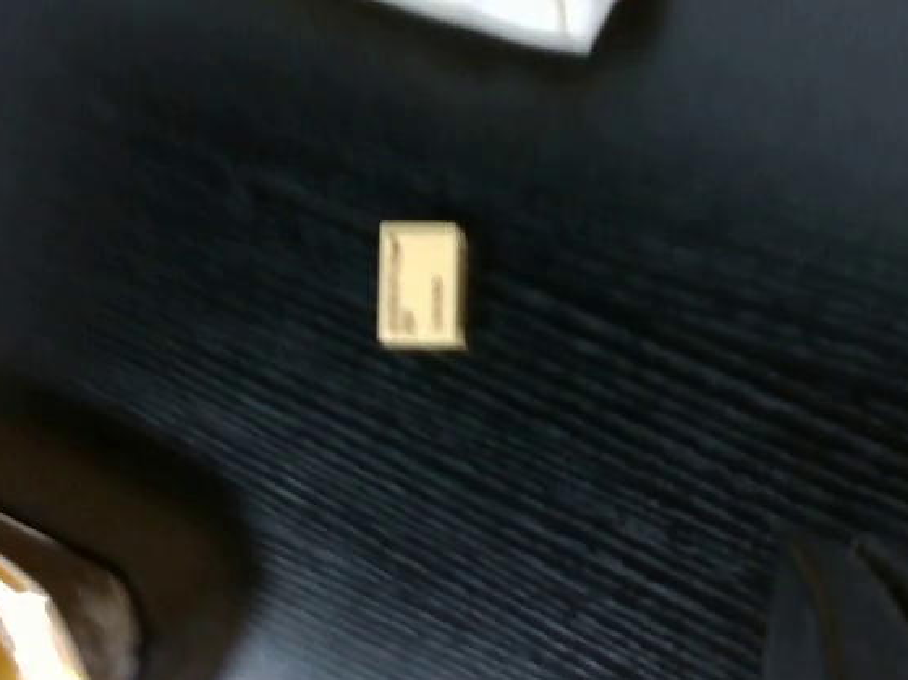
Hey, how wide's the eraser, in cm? 2.5 cm
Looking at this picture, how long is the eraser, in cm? 3.7 cm
